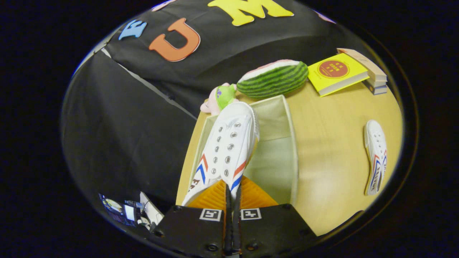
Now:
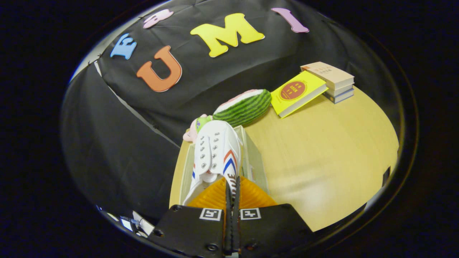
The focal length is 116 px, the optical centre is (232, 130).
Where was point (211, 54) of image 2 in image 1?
[234, 23]
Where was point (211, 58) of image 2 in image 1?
[235, 27]
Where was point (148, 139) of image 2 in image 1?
[162, 112]
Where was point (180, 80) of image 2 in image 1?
[198, 47]
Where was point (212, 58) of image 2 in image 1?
[236, 27]
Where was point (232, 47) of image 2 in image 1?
[259, 18]
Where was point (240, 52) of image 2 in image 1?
[267, 24]
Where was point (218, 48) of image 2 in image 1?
[242, 18]
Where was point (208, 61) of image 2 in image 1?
[231, 30]
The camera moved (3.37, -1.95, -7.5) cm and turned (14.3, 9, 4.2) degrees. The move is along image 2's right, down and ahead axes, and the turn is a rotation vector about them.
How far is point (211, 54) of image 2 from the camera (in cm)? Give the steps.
In image 1: (234, 23)
Lens distortion: too large to triangulate
Depth ~ 49.4 cm
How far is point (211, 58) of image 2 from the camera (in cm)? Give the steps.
In image 1: (235, 27)
Lens distortion: too large to triangulate
Depth ~ 51.3 cm
